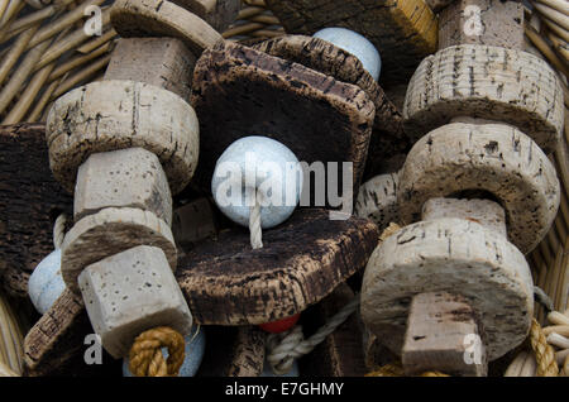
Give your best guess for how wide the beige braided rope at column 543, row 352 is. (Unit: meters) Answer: ~0.012m
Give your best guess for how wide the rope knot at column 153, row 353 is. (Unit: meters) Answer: ~0.038m
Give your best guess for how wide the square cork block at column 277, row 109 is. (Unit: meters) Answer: ~0.134m
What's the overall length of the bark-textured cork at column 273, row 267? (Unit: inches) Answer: ~5.4in
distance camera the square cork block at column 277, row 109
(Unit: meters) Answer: ~0.776m
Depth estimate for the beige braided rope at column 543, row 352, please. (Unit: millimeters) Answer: ~687mm
